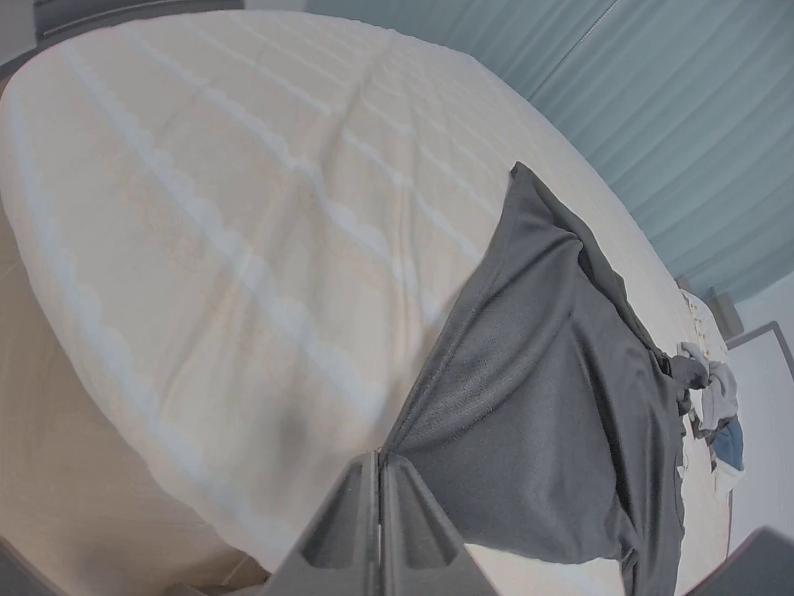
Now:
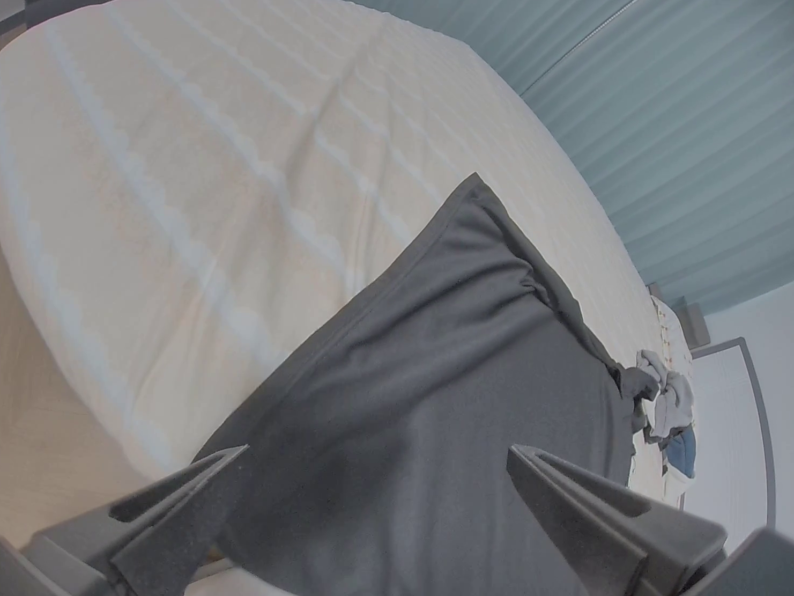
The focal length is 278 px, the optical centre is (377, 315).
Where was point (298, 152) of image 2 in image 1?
[330, 147]
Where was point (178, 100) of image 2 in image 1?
[203, 103]
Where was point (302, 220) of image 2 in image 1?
[341, 211]
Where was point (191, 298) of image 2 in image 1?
[226, 288]
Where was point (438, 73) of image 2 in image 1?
[449, 80]
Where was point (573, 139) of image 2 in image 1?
[585, 138]
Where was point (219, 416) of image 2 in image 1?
[260, 420]
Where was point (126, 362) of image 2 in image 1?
[151, 360]
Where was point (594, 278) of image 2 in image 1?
[627, 271]
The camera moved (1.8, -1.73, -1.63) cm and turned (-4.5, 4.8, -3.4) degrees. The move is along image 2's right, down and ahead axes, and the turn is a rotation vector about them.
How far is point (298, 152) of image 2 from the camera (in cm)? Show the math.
Match in image 1: (330, 147)
Lens distortion: too large to triangulate
Estimated depth: about 19.3 cm
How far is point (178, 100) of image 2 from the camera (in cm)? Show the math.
Match in image 1: (203, 103)
Lens distortion: too large to triangulate
Estimated depth: about 15.2 cm
